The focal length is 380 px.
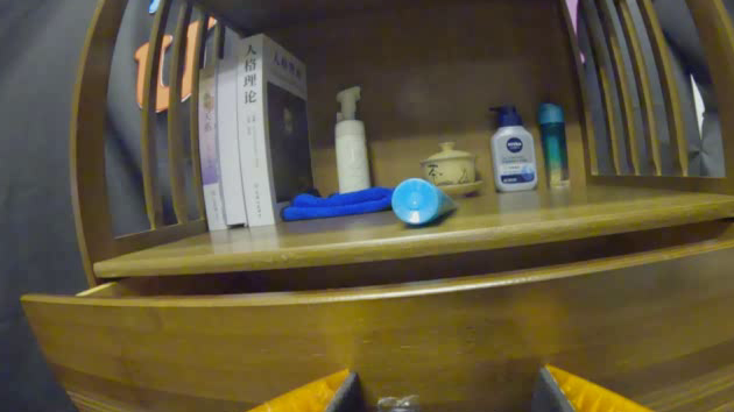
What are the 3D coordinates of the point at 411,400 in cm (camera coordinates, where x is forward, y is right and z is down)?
(13.9, 1.5, 9.5)

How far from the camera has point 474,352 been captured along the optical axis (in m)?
0.13

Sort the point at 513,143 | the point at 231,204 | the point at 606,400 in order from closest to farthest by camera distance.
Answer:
the point at 606,400 → the point at 231,204 → the point at 513,143

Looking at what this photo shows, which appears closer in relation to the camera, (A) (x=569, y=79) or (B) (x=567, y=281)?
(B) (x=567, y=281)

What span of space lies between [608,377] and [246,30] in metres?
0.71

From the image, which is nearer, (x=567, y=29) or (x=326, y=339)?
(x=326, y=339)

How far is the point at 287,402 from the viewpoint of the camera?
0.12m

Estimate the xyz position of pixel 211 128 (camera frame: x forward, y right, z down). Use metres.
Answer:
(0.457, -0.210, -0.117)

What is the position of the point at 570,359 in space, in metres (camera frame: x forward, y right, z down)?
(0.126, 0.081, 0.073)

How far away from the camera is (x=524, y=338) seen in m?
0.13

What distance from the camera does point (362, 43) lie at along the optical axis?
647 millimetres

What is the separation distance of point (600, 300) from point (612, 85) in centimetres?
40.0

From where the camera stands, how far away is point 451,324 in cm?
13.3

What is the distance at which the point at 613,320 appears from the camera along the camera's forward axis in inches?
4.80

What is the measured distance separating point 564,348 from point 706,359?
8.9cm

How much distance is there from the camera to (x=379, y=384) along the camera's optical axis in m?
0.14

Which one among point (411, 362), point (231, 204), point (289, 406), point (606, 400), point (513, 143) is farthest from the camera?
point (513, 143)

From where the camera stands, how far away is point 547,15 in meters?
0.55

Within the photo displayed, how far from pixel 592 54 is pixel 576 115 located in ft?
0.60

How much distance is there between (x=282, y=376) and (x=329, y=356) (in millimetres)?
28

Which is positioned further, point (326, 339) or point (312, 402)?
point (326, 339)

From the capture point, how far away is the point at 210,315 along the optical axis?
5.98 inches

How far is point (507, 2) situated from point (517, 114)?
0.790 ft
